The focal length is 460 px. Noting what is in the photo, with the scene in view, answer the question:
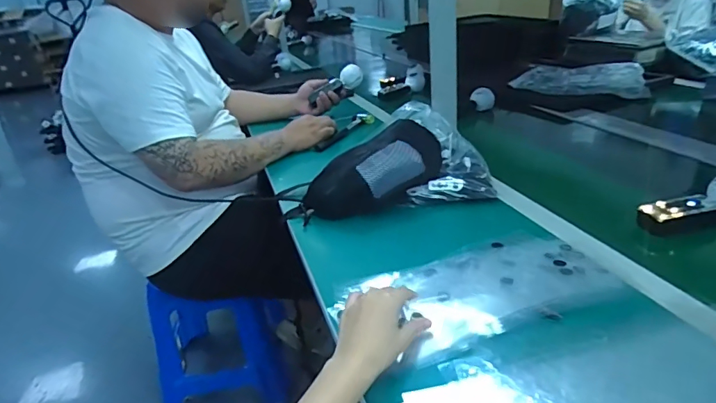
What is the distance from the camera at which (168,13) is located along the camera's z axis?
1.086 meters

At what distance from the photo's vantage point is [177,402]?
131.4cm

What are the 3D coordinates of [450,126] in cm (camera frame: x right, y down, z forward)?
(18.4, -14.8, 91.1)

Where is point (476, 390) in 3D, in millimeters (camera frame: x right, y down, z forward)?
(113, 180, 437)

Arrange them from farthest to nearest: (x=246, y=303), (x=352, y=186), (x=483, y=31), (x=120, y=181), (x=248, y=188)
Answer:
(x=483, y=31) > (x=246, y=303) > (x=248, y=188) > (x=120, y=181) > (x=352, y=186)

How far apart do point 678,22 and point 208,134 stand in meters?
1.803

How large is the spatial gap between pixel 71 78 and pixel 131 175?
0.736 feet

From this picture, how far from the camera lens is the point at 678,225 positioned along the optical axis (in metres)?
0.645

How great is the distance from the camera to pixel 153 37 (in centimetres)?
92.2

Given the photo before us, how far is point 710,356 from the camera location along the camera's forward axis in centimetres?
43.6

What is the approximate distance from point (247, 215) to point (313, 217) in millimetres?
407

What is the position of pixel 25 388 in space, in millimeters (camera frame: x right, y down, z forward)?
(-1487, 838, 2050)

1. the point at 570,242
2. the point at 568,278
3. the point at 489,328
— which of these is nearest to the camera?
the point at 489,328

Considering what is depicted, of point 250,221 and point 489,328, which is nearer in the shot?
point 489,328

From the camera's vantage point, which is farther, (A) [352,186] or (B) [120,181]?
(B) [120,181]

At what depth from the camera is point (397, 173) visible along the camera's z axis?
750 millimetres

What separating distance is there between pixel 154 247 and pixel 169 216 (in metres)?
0.103

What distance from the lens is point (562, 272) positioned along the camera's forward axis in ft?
1.860

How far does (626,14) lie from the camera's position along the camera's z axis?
1859 mm

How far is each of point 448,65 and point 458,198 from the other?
29.1cm

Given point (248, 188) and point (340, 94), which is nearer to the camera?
point (248, 188)

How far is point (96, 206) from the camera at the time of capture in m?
1.064

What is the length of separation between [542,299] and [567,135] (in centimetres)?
70.0
